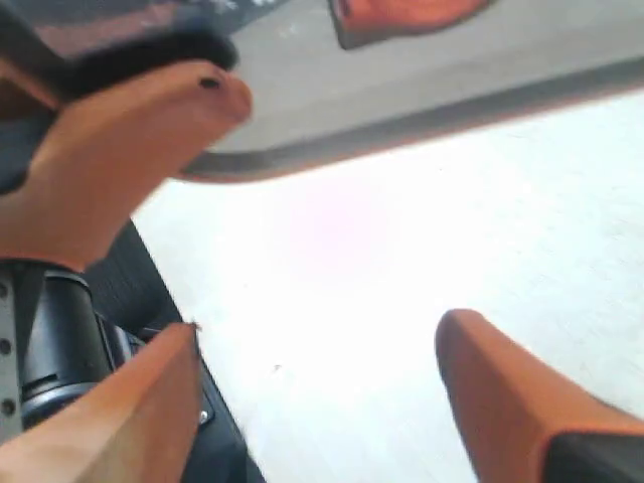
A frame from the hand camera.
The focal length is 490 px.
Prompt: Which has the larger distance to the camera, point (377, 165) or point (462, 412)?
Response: Point (377, 165)

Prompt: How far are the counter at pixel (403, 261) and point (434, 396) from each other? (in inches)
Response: 4.7 in

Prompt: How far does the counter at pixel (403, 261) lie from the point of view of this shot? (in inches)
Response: 17.5 in

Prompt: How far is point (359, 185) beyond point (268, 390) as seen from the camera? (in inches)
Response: 4.0 in

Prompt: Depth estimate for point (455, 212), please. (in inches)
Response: 18.2 in

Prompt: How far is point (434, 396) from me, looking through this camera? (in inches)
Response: 14.7 in

